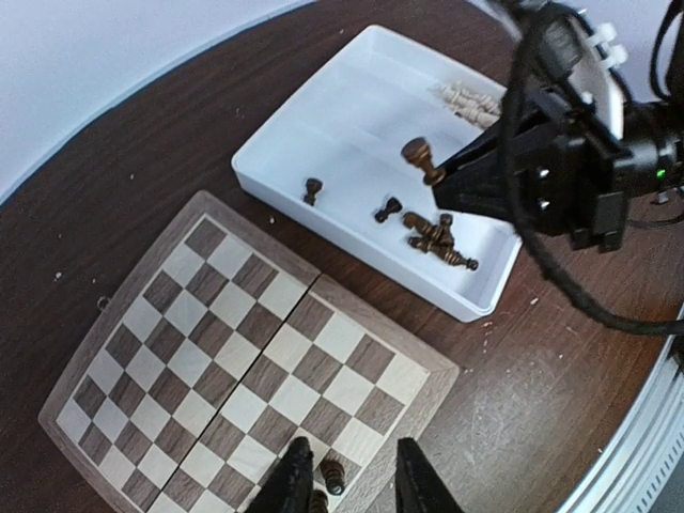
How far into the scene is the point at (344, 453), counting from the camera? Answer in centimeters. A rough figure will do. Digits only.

26

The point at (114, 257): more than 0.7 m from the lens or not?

No.

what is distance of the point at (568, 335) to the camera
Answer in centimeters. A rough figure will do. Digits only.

32

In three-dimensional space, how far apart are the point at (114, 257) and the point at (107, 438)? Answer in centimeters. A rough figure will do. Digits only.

18

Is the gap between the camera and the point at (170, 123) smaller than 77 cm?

Yes.

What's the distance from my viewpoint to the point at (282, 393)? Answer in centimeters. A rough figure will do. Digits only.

27

